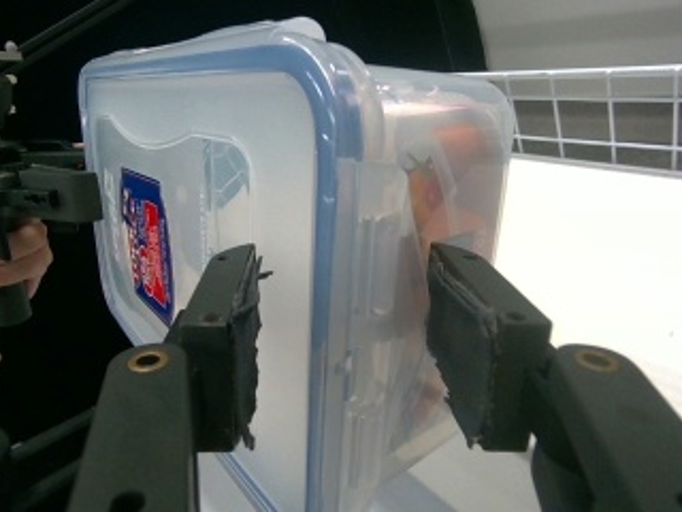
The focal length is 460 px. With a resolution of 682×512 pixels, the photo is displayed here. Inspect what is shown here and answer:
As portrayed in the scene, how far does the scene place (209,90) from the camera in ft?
0.407

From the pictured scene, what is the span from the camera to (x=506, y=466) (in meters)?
0.344

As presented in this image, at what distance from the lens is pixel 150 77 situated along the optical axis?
0.551 ft

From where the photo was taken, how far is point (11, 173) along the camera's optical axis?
0.213 meters

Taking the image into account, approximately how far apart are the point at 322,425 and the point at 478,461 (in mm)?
301

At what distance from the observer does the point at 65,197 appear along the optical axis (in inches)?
8.15

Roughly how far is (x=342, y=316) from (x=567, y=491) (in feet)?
0.147

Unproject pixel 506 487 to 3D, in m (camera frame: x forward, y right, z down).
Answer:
(0.334, 0.115, 0.163)

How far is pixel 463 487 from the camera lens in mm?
345

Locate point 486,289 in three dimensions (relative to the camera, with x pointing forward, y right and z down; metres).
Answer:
(0.082, 0.025, 0.006)

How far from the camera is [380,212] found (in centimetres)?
8.9

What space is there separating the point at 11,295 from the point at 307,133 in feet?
0.892

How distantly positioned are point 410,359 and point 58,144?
277 mm

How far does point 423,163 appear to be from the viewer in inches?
3.78

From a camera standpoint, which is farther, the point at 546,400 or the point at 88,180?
the point at 88,180

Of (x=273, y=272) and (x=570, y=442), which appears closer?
(x=570, y=442)

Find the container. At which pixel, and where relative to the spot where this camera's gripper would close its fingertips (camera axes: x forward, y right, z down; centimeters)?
(218, 161), offset (2.1, -3.6, -3.4)

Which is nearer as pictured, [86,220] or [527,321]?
[527,321]
